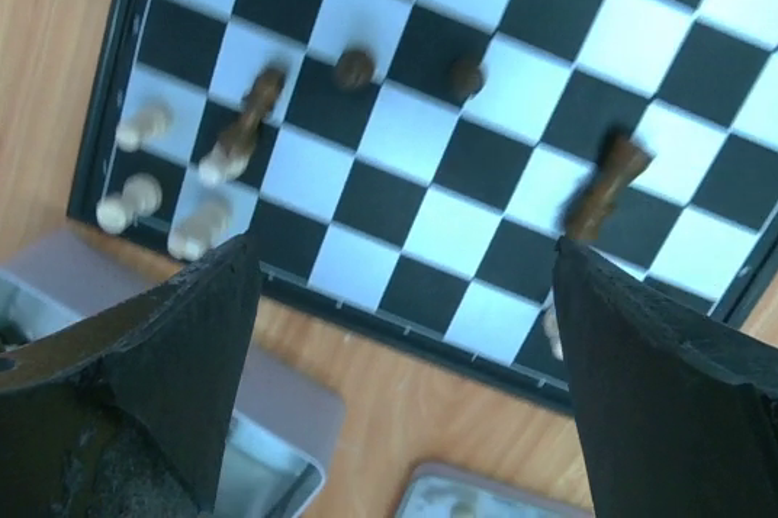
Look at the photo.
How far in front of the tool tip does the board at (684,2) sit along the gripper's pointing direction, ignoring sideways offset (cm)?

approximately 12.9 centimetres

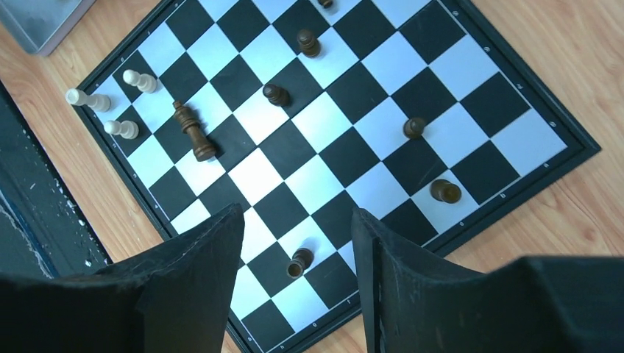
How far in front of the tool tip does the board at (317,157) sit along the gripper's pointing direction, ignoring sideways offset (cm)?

approximately 9.1 centimetres

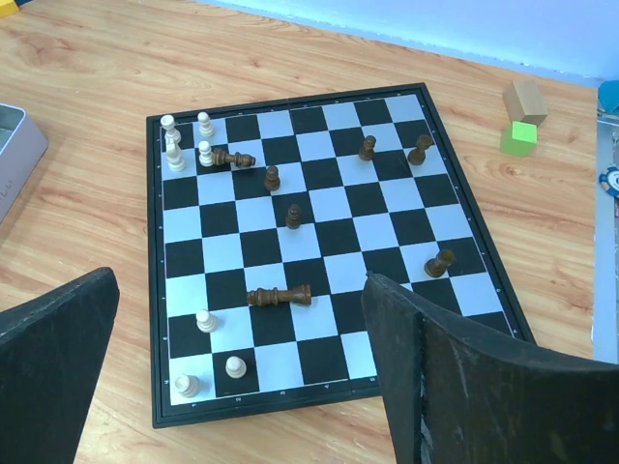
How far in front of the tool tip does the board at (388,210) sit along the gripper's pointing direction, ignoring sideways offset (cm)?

approximately 18.8 centimetres

